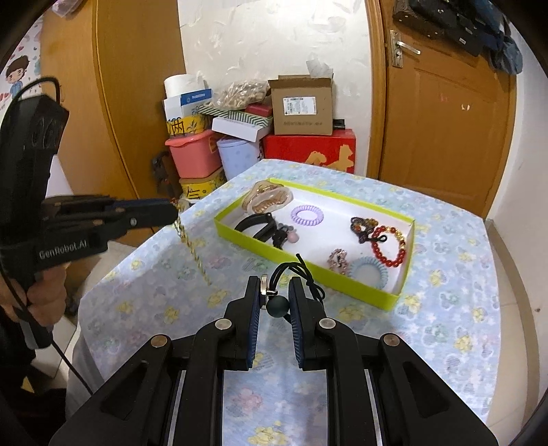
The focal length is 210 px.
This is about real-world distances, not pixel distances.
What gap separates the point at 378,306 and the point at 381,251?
0.09 meters

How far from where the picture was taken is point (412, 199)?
1.195 ft

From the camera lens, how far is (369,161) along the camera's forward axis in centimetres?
94.0

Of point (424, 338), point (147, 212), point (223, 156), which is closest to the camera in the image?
point (147, 212)

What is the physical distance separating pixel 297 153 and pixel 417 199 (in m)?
0.60

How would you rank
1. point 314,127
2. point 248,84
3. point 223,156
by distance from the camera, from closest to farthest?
point 248,84 → point 314,127 → point 223,156

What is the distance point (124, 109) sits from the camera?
58.7cm

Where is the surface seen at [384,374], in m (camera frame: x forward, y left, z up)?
(0.051, -0.038, -0.049)

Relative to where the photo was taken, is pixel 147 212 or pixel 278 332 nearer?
pixel 147 212

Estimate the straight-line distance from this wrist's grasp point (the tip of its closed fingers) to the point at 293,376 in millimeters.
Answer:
113

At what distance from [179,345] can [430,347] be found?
0.24 metres

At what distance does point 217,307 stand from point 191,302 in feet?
0.12

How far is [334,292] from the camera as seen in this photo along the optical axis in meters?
0.24

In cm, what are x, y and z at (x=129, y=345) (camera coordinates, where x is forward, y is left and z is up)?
(19.0, 18.1, -14.6)

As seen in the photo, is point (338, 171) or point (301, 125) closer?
point (338, 171)

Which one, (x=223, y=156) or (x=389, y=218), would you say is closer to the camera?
(x=389, y=218)

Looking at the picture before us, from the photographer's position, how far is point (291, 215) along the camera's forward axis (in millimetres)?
355

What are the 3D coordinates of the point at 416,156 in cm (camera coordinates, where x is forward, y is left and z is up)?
(81.6, -70.5, 36.2)

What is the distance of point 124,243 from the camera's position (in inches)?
45.03

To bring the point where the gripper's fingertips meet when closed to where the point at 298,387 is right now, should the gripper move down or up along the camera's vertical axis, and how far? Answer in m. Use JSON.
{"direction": "down", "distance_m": 0.112}

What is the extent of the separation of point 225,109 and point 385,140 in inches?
28.94

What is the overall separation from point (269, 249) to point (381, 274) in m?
0.15

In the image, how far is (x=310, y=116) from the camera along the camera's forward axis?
75.7 centimetres

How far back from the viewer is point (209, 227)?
0.36 m

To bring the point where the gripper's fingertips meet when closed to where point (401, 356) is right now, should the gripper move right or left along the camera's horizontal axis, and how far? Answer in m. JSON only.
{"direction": "right", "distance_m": 0.043}

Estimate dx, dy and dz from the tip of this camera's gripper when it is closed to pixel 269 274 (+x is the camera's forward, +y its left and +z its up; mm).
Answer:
(139, 6, -21)

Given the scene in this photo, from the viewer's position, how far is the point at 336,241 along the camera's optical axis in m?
0.30
